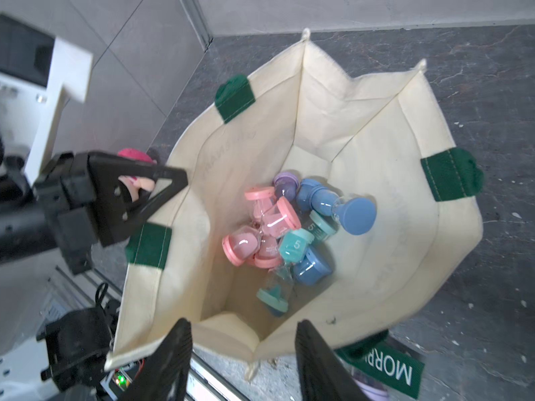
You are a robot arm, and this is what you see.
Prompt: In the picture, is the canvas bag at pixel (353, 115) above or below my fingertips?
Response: above

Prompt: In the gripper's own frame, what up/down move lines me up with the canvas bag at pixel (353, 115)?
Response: up 58mm

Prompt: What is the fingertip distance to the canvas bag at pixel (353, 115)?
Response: ~224mm

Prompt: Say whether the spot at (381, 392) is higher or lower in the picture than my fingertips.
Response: lower

